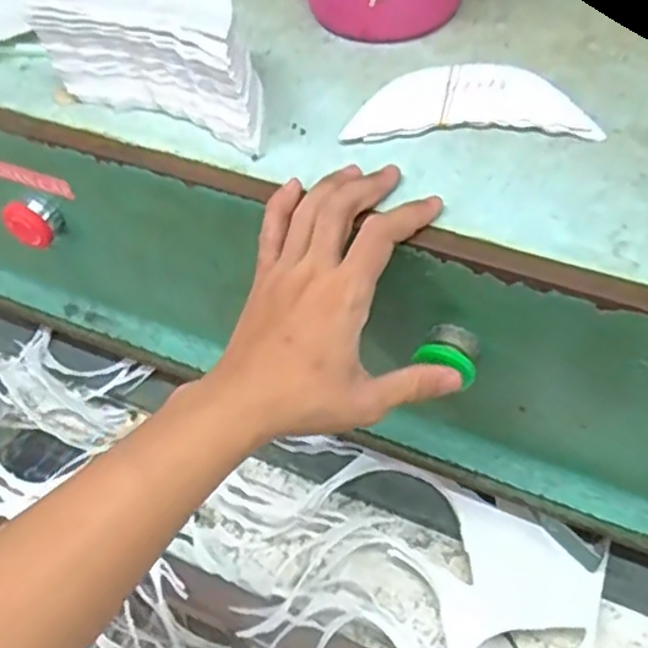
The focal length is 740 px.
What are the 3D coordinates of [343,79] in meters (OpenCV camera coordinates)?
(0.013, -0.166, 0.501)

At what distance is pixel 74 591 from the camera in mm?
321

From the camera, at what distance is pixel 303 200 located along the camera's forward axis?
0.423 meters

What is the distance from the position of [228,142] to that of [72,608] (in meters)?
0.288

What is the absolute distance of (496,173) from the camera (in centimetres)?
44.2

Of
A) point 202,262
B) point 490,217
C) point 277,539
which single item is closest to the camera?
point 490,217

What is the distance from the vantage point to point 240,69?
17.11 inches

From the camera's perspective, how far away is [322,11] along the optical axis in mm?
521

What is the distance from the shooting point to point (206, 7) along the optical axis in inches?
16.61

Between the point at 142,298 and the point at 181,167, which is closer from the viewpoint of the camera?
the point at 181,167

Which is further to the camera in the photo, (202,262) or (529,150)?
(202,262)

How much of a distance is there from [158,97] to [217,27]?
86mm

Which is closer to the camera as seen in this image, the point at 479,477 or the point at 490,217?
the point at 490,217

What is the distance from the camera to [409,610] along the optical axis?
570 millimetres

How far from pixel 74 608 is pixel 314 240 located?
0.217 m

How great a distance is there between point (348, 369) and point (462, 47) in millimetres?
258

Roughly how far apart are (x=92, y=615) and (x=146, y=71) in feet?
1.044

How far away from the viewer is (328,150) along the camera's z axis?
1.508 feet

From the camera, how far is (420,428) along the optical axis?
0.552 meters

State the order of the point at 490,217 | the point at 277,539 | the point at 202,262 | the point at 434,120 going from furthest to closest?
the point at 277,539, the point at 202,262, the point at 434,120, the point at 490,217

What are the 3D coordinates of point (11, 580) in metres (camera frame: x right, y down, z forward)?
(-0.130, 0.106, 0.311)

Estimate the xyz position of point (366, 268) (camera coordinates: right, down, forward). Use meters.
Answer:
(0.023, -0.030, 0.400)

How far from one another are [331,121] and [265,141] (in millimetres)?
45
